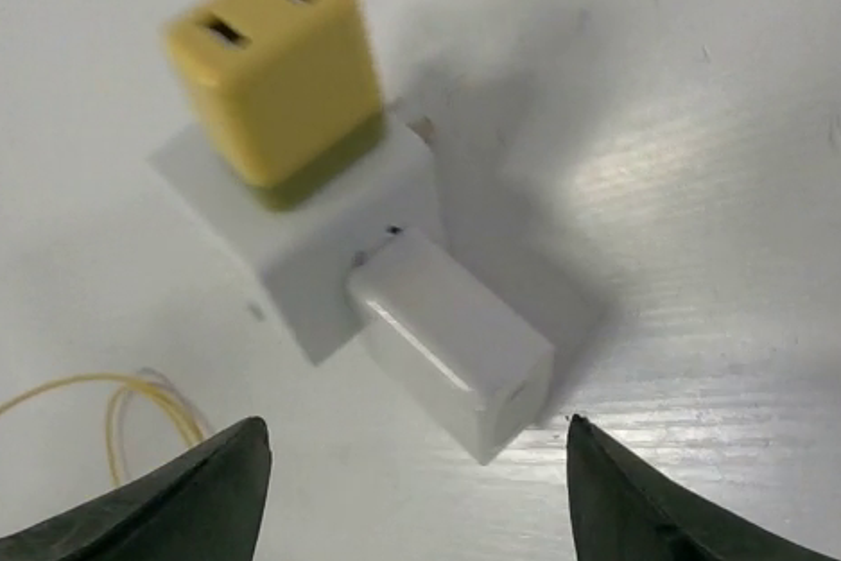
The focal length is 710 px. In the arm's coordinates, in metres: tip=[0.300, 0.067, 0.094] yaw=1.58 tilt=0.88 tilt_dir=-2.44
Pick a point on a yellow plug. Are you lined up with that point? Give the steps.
Yellow plug: pixel (271, 56)
Going straight down, the gripper lands at: (522, 387)
Offset right in the picture ≈ -0.028 m
Offset up in the picture ≈ 0.076 m
Picture right, in the arm's axes = (cos(yaw), sin(yaw)) = (cos(1.58), sin(1.58)) = (-0.009, 1.000)
Picture up, in the arm's axes = (-sin(yaw), cos(yaw)) = (-1.000, -0.009)
Move = offset right × picture right + offset up × picture up = -0.028 × (-0.009, 1.000) + 0.076 × (-1.000, -0.009) = (-0.076, -0.029) m
Goal = tip + move = (0.300, 0.067) + (-0.076, -0.029) = (0.224, 0.038) m
Distance to move = √((-0.076)² + (-0.029)²) = 0.081 m
Lined up (within 0.02 m)? 0.081 ≥ 0.02, so no
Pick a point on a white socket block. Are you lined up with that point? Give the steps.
White socket block: pixel (294, 257)
Going straight down, the gripper lands at: (522, 387)
Offset right in the picture ≈ -0.047 m
Offset up in the picture ≈ 0.033 m
Picture right, in the arm's axes = (cos(yaw), sin(yaw)) = (cos(1.58), sin(1.58)) = (-0.009, 1.000)
Picture up, in the arm's axes = (-sin(yaw), cos(yaw)) = (-1.000, -0.009)
Move = offset right × picture right + offset up × picture up = -0.047 × (-0.009, 1.000) + 0.033 × (-1.000, -0.009) = (-0.033, -0.047) m
Goal = tip + move = (0.300, 0.067) + (-0.033, -0.047) = (0.267, 0.020) m
Distance to move = √((-0.033)² + (-0.047)²) = 0.057 m
Lined up (within 0.02 m)? 0.057 ≥ 0.02, so no
